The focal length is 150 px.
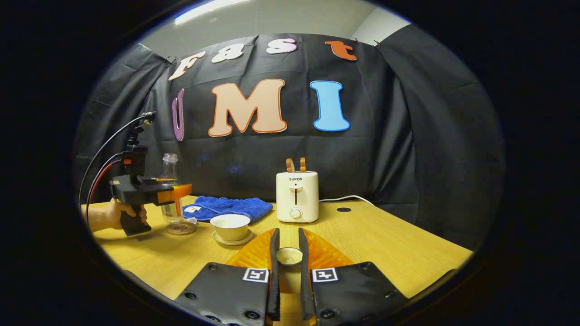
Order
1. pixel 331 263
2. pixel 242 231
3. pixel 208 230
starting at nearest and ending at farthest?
pixel 331 263 < pixel 242 231 < pixel 208 230

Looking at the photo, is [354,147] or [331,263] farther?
[354,147]

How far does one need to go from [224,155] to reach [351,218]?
2.050ft

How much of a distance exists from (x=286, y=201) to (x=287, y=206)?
16mm

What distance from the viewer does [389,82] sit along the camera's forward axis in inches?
21.88

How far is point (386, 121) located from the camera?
22.71 inches

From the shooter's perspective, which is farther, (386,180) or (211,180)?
(211,180)

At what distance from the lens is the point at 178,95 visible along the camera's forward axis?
0.511m

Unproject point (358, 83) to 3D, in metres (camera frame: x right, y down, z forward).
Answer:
(0.368, -0.508, 0.591)

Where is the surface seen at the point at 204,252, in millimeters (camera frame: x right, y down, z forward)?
(-183, 207, 214)

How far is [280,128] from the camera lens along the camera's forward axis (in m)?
0.623

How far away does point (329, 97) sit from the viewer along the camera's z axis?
604 millimetres

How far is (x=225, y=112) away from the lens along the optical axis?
2.008 ft

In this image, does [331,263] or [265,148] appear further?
[265,148]

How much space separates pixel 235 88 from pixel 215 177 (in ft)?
1.759

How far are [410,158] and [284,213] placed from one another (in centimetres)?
68.0

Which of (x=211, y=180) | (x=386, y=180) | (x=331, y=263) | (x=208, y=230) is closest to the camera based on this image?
(x=331, y=263)

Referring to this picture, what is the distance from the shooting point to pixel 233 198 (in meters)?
0.686

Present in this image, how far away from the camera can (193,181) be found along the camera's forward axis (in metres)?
0.673

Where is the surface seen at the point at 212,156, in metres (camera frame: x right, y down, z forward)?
(-0.388, -0.056, 0.648)

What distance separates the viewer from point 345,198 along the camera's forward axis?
64.2 cm

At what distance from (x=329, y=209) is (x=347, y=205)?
3.67 inches

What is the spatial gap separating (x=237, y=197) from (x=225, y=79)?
2.418 ft
